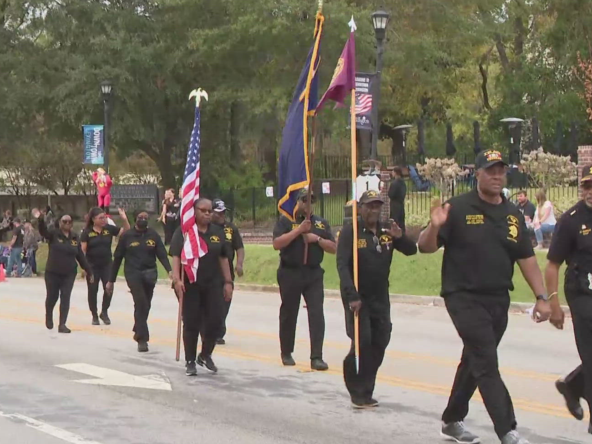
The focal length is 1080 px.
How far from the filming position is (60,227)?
1508 cm

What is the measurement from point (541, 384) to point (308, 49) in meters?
26.1

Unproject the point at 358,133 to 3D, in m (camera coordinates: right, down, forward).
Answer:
(2.03, -2.85, 34.99)

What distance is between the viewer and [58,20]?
122ft

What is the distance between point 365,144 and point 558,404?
27629mm

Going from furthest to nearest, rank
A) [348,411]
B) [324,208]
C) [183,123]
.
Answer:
[183,123]
[324,208]
[348,411]

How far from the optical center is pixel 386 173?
28.8 meters

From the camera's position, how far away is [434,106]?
53.3 metres

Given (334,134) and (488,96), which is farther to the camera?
(488,96)

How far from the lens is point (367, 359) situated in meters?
8.78

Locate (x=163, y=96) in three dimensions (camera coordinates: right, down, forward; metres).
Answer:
(-4.64, -4.37, 37.76)

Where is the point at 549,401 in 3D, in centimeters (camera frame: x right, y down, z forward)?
(216, 153, 922)

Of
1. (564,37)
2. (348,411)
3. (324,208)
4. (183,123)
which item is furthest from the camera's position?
(564,37)

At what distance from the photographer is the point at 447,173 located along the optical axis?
28.8m

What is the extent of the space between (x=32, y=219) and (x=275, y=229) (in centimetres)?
3523

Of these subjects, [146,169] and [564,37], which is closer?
[564,37]

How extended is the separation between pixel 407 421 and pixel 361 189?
12479 mm

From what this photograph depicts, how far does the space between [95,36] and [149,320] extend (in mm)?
21679

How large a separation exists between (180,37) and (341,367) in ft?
90.0

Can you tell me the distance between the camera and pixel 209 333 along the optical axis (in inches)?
436

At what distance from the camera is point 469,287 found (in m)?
7.02

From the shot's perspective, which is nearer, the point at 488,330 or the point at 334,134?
the point at 488,330

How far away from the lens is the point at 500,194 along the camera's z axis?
7144 mm
